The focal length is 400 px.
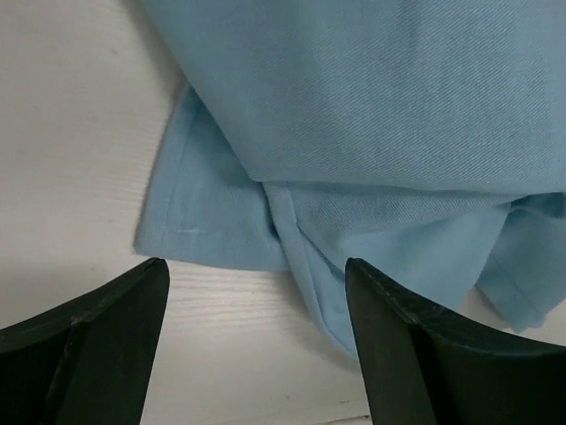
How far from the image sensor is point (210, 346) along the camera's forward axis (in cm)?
25.1

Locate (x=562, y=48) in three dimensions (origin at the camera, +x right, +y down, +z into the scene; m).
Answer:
(0.131, -0.077, 0.189)

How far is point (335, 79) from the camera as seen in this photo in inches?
6.90

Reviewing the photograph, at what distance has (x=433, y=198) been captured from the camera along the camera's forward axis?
8.45 inches

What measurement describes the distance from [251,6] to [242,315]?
179 millimetres

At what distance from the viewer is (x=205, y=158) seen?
22.1cm

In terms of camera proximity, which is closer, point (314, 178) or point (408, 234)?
point (314, 178)

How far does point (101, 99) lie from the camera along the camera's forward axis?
19.4cm

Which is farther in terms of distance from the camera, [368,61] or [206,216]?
[206,216]

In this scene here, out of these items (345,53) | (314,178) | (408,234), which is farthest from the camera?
(408,234)

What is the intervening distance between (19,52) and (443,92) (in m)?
0.190

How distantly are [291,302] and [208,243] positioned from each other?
0.253 feet

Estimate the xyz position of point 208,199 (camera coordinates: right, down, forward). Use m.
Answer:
(-0.043, -0.007, 0.228)

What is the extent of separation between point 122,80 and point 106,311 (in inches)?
5.63

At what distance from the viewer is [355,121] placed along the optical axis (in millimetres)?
182

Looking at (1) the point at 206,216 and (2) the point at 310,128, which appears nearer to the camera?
(2) the point at 310,128

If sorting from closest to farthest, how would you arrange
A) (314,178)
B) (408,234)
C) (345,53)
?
(345,53), (314,178), (408,234)

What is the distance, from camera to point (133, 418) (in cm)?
10.8

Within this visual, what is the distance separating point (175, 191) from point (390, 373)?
0.159m

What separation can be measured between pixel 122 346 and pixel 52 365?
0.107ft

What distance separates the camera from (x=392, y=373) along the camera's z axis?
0.303ft

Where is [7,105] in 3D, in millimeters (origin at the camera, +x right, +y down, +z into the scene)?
(-125, -49, 176)

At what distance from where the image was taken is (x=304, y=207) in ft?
0.739
